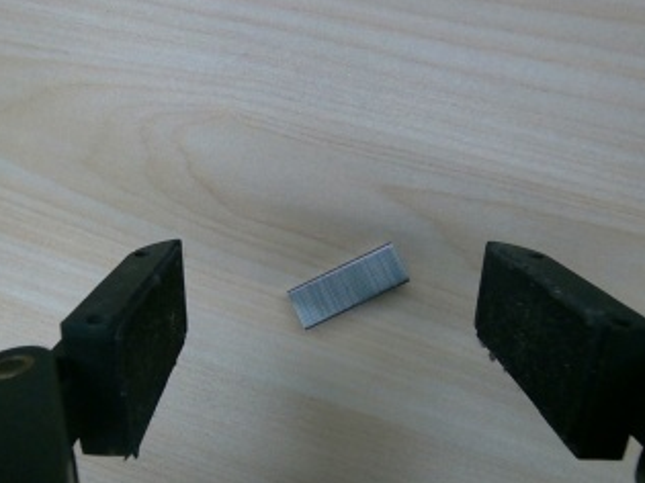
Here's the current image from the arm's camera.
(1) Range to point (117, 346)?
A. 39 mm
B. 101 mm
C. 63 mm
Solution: C. 63 mm
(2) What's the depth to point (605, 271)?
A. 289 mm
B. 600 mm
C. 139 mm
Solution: C. 139 mm
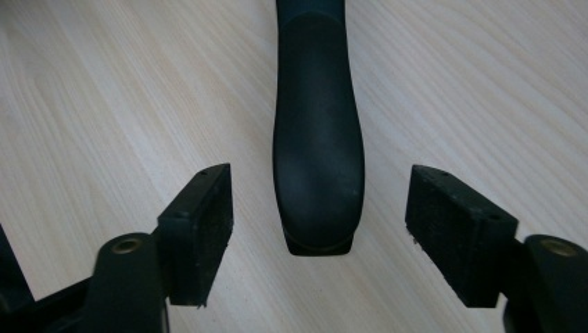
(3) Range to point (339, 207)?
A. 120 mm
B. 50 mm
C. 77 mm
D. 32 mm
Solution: A. 120 mm
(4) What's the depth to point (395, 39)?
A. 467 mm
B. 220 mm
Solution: B. 220 mm
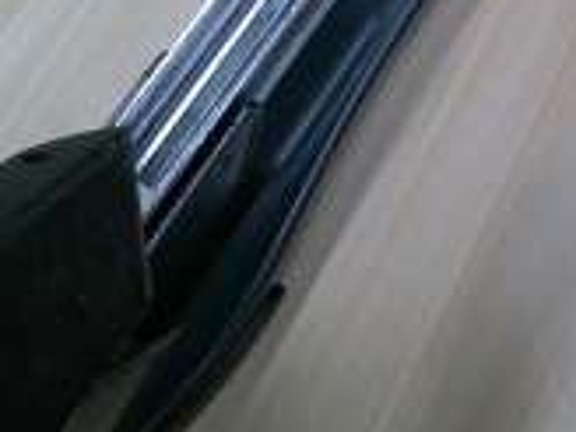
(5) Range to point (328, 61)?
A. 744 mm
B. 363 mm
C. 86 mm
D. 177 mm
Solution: D. 177 mm
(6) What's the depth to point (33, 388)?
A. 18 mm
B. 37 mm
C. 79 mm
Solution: C. 79 mm
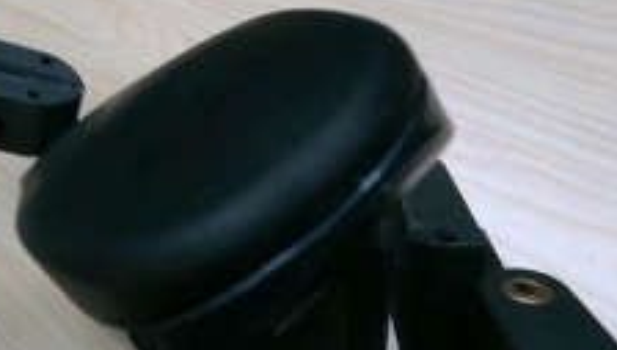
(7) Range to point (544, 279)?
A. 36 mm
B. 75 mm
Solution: B. 75 mm
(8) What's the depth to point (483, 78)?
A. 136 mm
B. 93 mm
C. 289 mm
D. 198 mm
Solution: C. 289 mm
